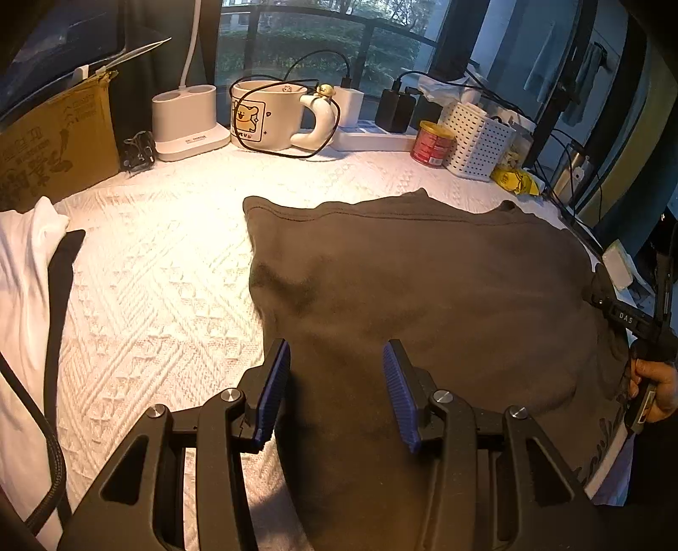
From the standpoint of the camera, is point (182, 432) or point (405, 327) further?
point (405, 327)

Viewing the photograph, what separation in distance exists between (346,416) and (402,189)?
0.839ft

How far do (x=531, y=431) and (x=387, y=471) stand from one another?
8.0cm

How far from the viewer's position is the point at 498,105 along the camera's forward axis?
0.303 m

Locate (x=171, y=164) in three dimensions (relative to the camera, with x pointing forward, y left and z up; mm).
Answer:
(233, 189, 132)

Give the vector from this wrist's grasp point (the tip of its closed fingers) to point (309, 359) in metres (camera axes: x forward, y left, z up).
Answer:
(0.003, 0.014, -0.007)

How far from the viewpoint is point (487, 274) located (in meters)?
0.199

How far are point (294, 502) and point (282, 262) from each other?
13.9cm

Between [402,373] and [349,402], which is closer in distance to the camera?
[402,373]

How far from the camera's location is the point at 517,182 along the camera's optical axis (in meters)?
0.356

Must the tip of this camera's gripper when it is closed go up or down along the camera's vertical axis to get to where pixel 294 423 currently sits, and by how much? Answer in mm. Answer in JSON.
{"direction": "down", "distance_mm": 36}

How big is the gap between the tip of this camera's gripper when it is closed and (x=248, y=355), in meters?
0.050

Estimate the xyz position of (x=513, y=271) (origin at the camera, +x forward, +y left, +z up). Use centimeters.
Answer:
(21.5, -17.4, 0.9)

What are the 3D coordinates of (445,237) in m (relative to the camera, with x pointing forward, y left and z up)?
(0.221, -0.098, 0.039)

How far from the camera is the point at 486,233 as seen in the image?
24.6 centimetres

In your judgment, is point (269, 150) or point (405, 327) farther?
point (269, 150)

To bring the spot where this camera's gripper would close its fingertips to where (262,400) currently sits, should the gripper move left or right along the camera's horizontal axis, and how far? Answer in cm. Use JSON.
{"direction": "left", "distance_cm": 2.4}

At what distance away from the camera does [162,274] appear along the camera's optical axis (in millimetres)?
151

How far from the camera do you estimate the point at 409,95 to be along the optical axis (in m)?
0.312

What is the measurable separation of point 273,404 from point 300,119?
31.7 cm

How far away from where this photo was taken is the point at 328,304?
0.501ft

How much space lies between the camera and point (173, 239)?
17.2 cm

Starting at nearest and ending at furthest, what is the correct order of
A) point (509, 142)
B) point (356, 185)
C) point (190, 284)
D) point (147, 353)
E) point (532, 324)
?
point (147, 353) < point (190, 284) < point (532, 324) < point (356, 185) < point (509, 142)

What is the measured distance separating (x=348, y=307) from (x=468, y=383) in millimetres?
86

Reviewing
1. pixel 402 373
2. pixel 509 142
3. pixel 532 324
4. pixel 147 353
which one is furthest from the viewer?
pixel 509 142

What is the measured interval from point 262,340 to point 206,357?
0.034m

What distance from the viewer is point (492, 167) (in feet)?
1.180
